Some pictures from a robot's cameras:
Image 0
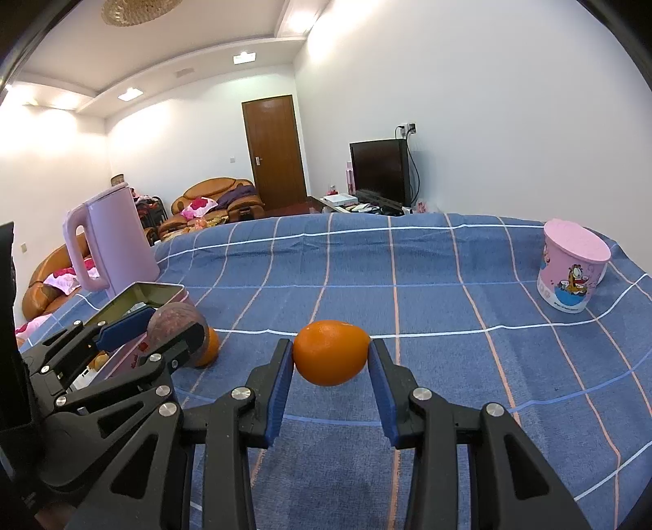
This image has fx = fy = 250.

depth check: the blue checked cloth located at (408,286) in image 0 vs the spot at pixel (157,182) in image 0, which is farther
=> spot at pixel (157,182) in image 0
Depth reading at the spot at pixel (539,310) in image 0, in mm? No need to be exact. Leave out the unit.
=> 208
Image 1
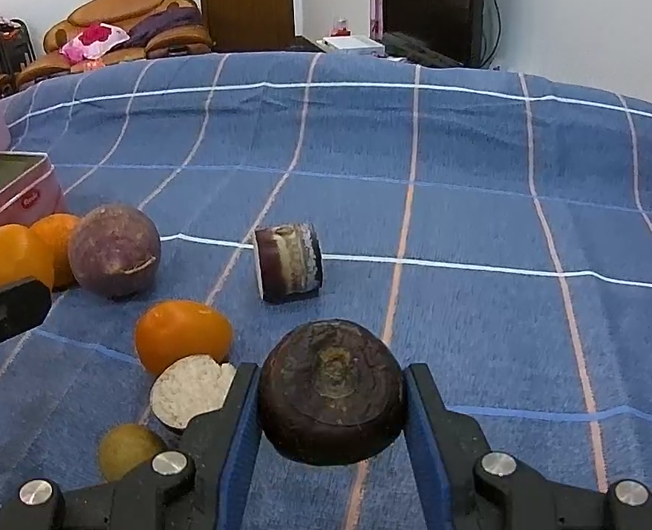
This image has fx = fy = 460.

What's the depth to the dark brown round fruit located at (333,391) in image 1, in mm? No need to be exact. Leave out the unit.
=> 106
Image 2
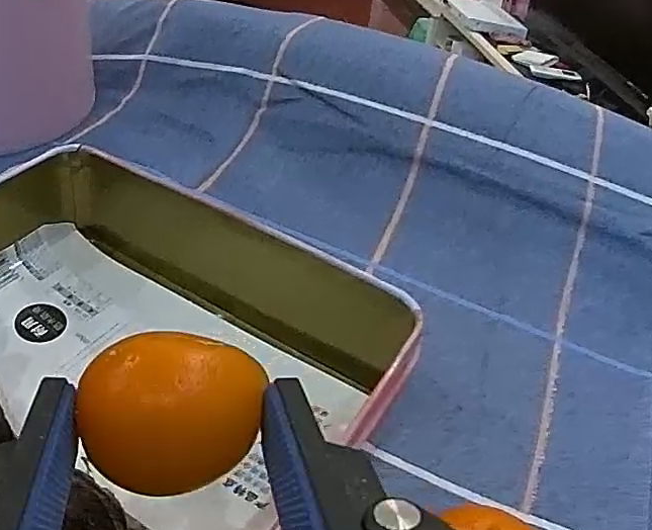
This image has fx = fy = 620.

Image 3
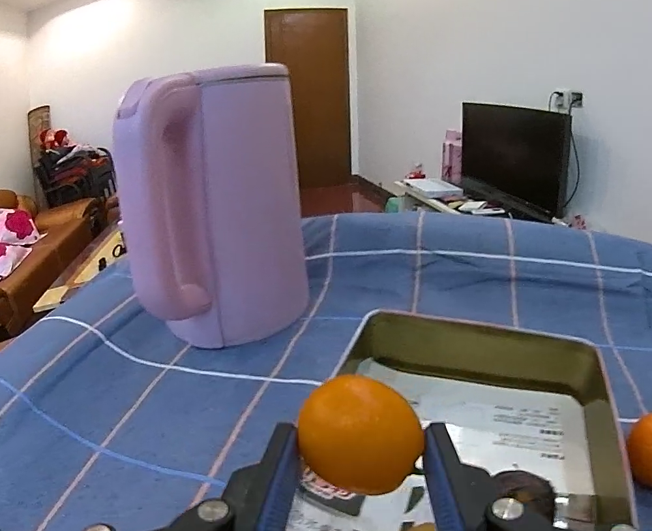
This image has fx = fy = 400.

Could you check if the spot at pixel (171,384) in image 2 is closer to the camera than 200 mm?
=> Yep
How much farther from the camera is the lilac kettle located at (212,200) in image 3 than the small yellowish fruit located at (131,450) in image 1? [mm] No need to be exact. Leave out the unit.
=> 134
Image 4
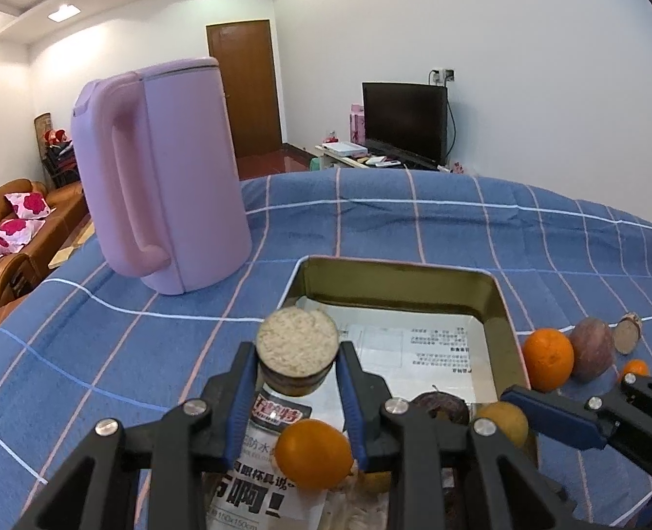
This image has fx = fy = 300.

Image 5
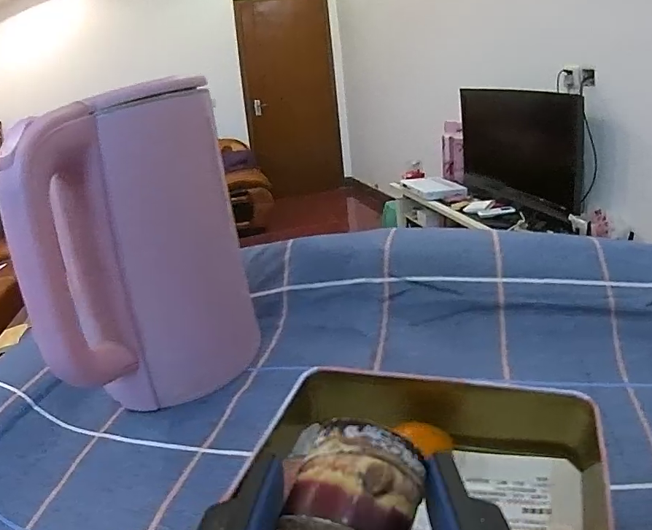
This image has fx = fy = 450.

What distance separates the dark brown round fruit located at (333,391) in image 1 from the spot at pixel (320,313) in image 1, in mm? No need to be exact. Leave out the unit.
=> 106
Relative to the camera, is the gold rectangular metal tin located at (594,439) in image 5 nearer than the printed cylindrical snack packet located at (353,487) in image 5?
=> Nope
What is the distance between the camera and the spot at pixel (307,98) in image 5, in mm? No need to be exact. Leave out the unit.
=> 4055
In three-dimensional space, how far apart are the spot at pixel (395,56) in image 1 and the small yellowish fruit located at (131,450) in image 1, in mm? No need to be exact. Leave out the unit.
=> 1984
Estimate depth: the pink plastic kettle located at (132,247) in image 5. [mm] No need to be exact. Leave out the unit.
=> 249
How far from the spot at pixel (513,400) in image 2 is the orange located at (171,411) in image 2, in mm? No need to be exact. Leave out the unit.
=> 154
